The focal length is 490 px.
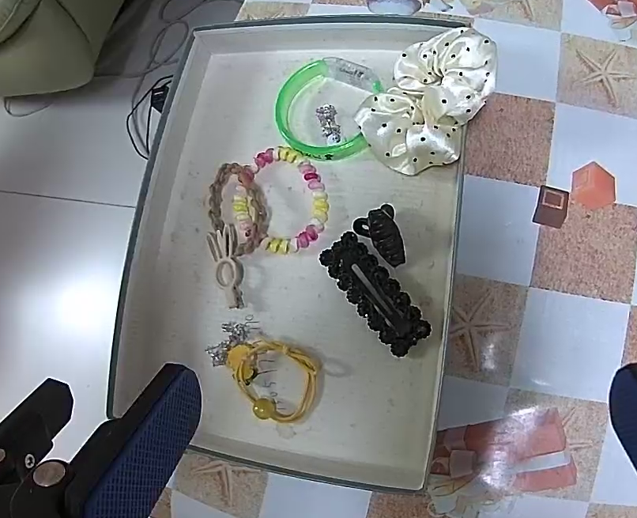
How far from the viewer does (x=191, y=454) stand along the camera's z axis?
0.310 meters

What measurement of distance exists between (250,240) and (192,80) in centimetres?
14.3

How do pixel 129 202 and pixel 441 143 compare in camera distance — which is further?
pixel 129 202

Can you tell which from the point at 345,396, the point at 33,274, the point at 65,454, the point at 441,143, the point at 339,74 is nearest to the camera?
the point at 441,143

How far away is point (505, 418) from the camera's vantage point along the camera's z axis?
0.864ft

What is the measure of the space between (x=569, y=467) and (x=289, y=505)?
0.574 feet

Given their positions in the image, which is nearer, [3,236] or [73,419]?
[73,419]

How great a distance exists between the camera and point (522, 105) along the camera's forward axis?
0.970 feet

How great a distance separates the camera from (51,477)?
0.249ft

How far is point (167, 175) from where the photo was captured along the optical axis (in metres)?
0.345

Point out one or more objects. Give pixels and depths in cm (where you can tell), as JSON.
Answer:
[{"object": "black clip", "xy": [378, 296], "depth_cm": 28.4}, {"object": "cream dotted scrunchie", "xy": [429, 99], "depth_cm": 26.5}, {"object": "shallow grey tray", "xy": [148, 198], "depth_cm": 32.6}, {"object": "green bangle", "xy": [322, 111]}, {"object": "beaded bracelet", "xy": [291, 202]}, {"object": "checked tablecloth", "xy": [615, 245], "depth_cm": 26.2}]

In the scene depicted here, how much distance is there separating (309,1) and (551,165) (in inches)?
9.20

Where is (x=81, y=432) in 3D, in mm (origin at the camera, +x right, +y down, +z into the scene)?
(-574, 409, 1006)

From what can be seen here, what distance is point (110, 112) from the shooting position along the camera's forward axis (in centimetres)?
114.6

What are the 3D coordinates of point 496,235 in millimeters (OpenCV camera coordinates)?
(109, -14, 286)

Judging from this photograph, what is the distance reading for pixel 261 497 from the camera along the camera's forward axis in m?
0.290

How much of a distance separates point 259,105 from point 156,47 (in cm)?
99.0

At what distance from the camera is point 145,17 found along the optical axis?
46.74 inches
